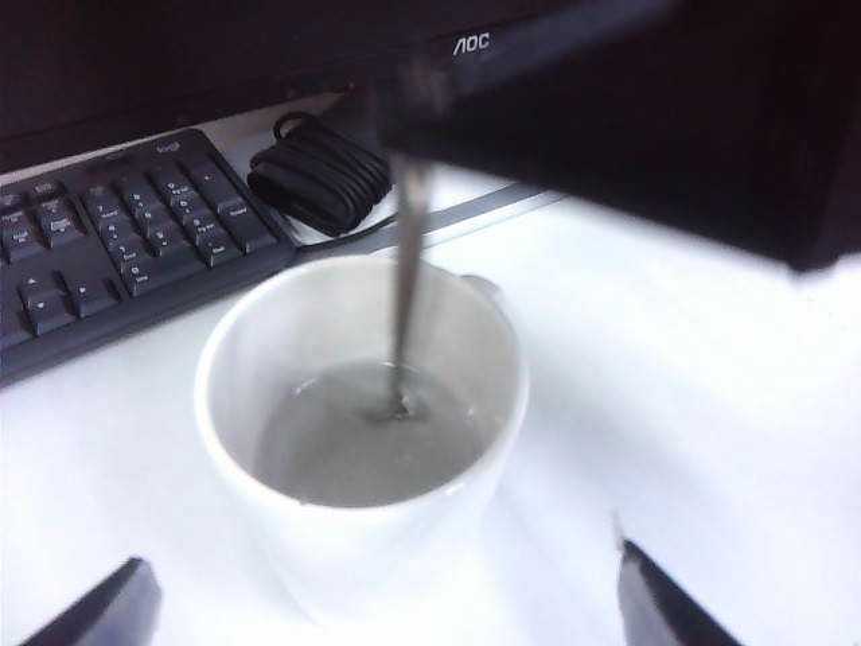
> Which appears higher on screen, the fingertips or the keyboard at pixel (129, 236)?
the keyboard at pixel (129, 236)
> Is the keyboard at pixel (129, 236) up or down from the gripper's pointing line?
down
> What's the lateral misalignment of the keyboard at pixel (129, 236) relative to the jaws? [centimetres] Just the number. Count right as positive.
-15
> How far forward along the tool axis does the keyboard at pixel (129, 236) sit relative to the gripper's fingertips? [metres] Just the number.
0.23
